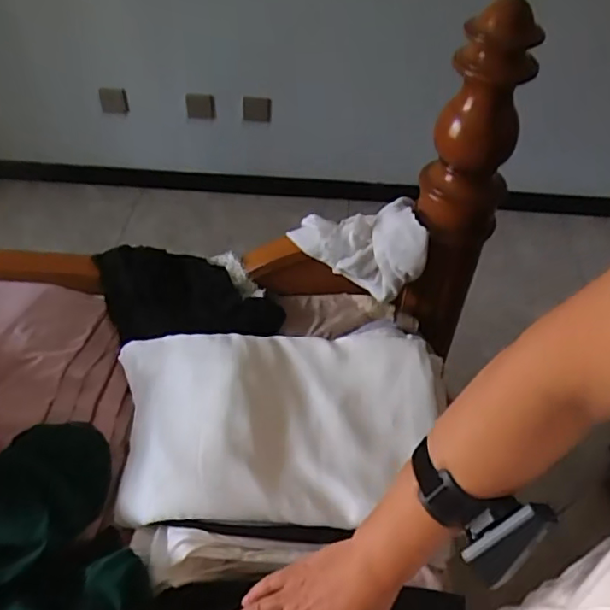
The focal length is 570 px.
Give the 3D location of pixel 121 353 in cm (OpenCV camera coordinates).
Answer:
(-25.2, 6.6, 78.8)

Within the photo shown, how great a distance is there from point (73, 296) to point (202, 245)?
1190 millimetres

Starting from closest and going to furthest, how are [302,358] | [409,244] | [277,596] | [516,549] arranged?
[516,549] → [277,596] → [302,358] → [409,244]

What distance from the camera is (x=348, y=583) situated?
1.578 ft

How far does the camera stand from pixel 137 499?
2.073ft

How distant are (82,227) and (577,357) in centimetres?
194.5

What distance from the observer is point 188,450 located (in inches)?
25.31

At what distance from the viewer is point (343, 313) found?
902mm

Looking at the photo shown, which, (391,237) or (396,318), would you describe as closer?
(391,237)

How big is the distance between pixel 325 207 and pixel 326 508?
168.0cm

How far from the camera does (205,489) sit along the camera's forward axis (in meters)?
0.620

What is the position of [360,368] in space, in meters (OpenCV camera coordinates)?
(0.071, 0.081, 0.728)

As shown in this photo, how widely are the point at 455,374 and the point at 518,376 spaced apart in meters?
1.147

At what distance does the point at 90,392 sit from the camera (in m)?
0.746

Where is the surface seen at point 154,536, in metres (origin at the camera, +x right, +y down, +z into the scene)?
(-0.167, 0.258, 0.636)

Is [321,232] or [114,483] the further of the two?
[321,232]

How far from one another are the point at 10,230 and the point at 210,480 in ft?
5.596

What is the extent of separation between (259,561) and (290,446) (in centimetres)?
12.6

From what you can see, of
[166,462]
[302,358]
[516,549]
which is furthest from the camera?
[302,358]

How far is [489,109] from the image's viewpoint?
0.716 m

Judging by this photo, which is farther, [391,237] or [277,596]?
[391,237]

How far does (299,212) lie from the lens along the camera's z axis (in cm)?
222.1

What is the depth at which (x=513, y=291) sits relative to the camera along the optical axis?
1.584 metres
